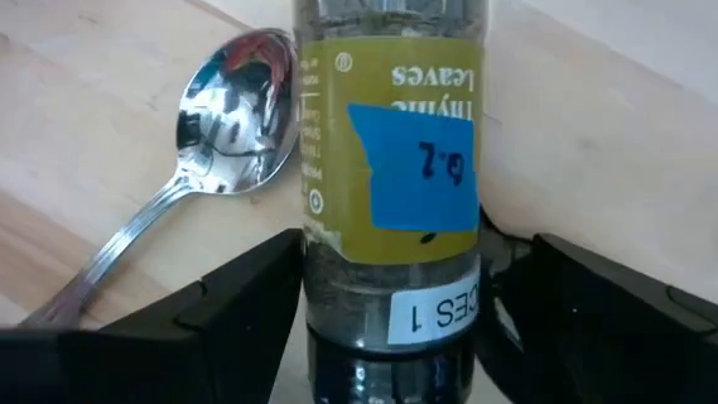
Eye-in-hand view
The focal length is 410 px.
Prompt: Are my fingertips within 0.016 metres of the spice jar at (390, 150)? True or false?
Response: false

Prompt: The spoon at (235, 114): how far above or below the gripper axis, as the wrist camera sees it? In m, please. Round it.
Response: up: 0.03

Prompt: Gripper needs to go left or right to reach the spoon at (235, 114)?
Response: left

